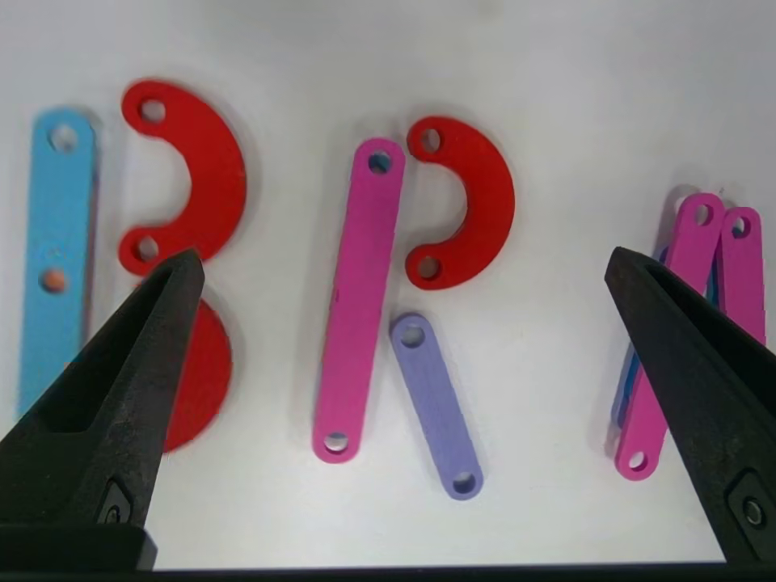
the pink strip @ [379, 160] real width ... 0.8 in
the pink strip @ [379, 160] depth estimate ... 8.0 in
